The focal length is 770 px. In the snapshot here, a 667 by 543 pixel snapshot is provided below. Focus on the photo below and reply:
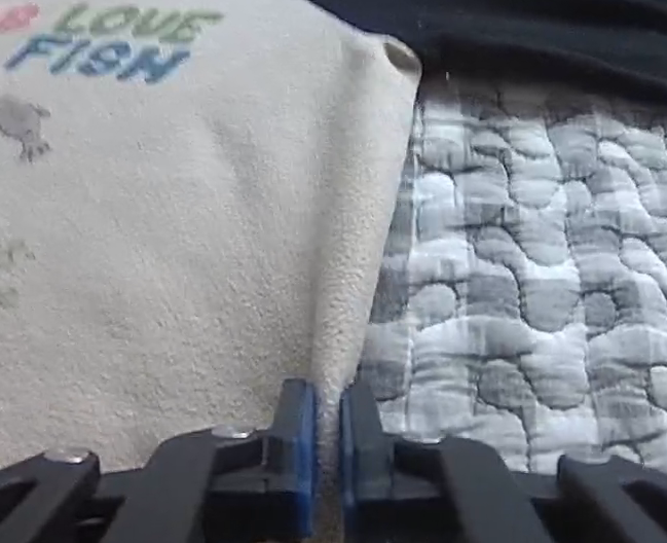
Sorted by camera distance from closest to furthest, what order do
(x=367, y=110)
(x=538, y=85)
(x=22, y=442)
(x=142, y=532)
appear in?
(x=142, y=532) < (x=22, y=442) < (x=367, y=110) < (x=538, y=85)

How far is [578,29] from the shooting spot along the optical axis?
0.312m

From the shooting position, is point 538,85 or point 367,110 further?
point 538,85

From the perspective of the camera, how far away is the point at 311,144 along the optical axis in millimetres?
250

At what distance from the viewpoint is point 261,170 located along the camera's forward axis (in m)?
0.244

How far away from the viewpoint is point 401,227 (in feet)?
0.760

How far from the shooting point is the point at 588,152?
0.847ft

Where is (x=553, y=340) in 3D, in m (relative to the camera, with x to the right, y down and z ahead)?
(0.060, 0.019, 0.202)

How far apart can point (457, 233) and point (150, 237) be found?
9.3 centimetres

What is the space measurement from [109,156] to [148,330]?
8.0 centimetres

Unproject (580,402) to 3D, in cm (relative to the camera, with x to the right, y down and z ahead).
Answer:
(6.4, 3.4, 18.9)

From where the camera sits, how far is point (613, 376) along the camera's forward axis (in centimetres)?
19.2

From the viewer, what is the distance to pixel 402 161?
0.786 ft

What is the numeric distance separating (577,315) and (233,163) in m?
0.119

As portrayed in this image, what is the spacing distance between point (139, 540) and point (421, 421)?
122 mm

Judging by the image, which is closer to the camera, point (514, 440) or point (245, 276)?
point (514, 440)

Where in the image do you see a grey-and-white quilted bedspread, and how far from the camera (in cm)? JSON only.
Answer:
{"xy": [631, 275], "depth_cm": 21.7}

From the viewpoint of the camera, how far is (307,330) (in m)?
0.200
